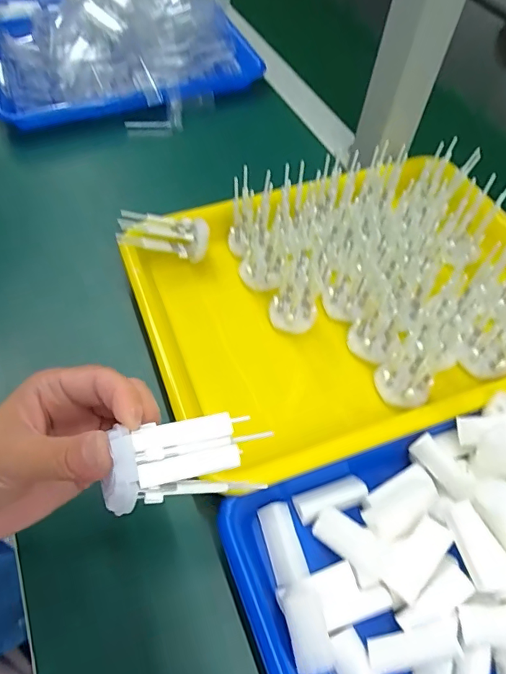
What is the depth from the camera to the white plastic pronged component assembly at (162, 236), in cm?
40.4
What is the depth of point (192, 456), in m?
0.199
